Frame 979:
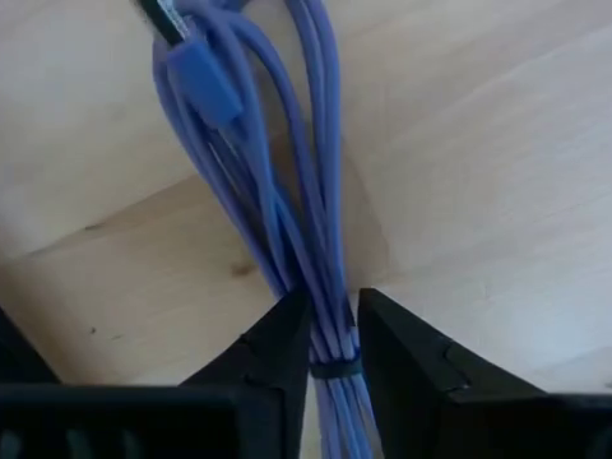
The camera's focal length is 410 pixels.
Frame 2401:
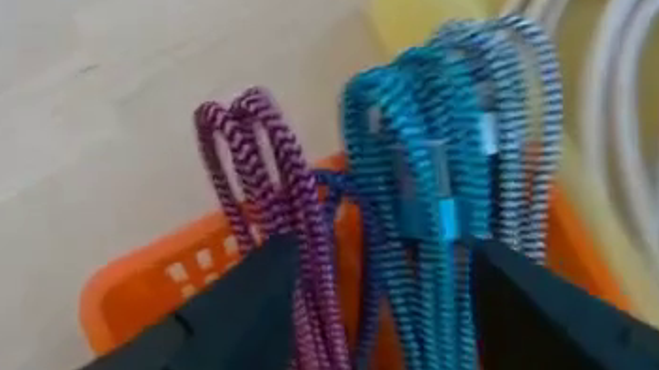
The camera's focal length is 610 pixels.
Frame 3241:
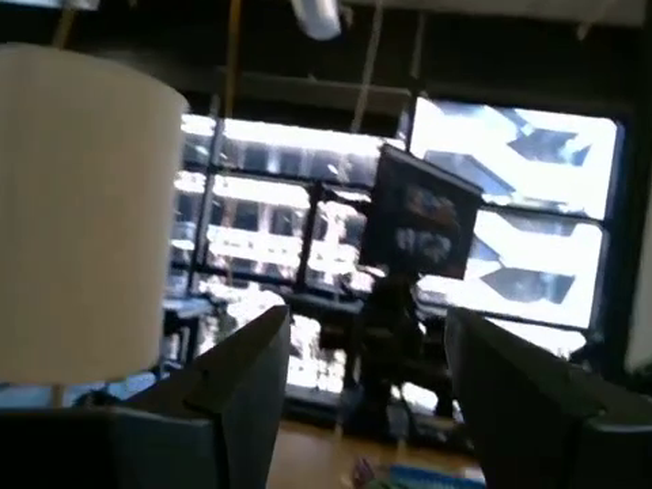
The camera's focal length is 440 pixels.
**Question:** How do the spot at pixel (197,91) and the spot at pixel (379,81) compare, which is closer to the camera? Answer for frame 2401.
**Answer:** the spot at pixel (379,81)

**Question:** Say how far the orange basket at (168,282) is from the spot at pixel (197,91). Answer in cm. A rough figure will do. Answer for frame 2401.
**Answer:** 8 centimetres

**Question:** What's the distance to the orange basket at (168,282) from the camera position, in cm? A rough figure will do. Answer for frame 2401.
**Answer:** 14 centimetres

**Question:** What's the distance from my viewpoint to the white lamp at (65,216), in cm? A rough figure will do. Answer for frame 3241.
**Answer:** 33 centimetres

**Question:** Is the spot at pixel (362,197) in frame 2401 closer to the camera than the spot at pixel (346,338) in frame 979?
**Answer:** no

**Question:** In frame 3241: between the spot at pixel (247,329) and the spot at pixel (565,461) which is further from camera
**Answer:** the spot at pixel (247,329)

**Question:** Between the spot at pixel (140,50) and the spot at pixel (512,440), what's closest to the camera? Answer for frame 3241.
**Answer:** the spot at pixel (512,440)

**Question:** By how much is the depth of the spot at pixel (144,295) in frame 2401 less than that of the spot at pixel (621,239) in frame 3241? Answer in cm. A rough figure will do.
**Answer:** 58 centimetres

